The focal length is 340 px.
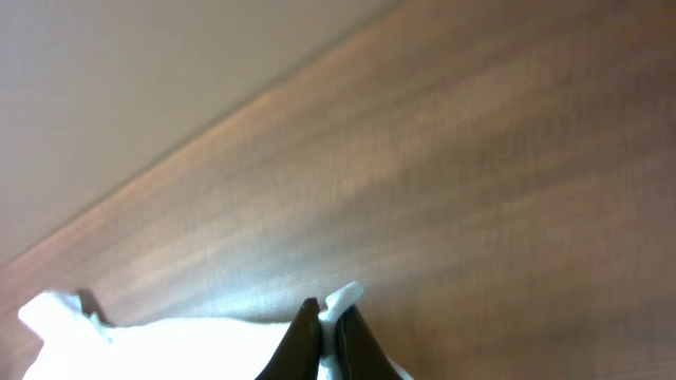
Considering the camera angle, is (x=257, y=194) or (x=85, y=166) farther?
(x=85, y=166)

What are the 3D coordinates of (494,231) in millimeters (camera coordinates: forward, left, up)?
(252, -118, -32)

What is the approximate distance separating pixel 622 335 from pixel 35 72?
0.52m

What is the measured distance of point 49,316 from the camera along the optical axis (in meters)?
0.46

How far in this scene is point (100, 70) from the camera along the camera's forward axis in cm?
34.8

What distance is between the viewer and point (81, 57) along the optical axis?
32.9 cm

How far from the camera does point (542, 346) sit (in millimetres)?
218

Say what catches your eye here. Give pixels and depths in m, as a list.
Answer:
- shirt (158,347): 0.386 m

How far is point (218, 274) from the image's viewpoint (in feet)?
1.23

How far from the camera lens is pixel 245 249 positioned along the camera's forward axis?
14.45 inches

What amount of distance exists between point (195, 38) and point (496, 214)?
1.066 ft

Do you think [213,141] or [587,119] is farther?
[213,141]

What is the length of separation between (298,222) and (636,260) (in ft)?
0.85

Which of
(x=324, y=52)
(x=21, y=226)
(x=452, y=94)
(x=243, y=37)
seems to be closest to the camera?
(x=452, y=94)

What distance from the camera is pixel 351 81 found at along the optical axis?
0.37 meters

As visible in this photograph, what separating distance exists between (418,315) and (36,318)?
522mm

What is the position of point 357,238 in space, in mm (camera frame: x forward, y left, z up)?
(307, -20, -44)

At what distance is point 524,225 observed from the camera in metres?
0.24
